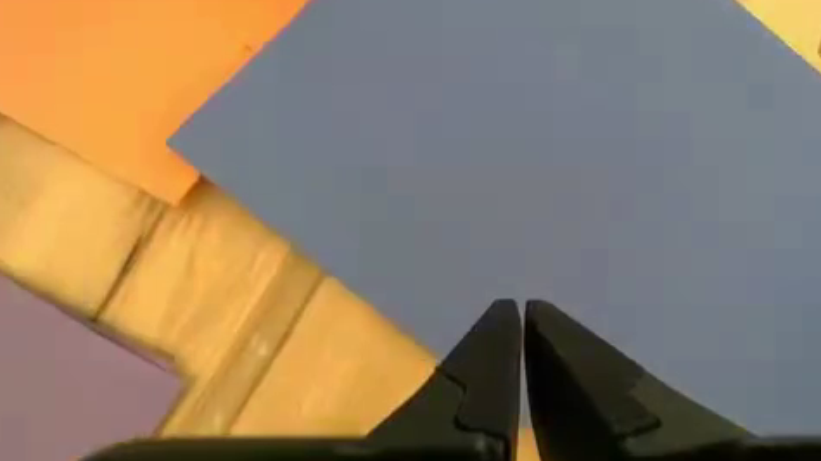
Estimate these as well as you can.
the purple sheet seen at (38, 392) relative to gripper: left: 17.2 centimetres, down: 7.0 centimetres, forward: 7.6 centimetres
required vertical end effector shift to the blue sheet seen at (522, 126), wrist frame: up: 1.4 centimetres
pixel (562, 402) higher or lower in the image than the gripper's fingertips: lower
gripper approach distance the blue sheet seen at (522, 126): 16.2 centimetres
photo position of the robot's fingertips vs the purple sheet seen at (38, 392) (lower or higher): higher
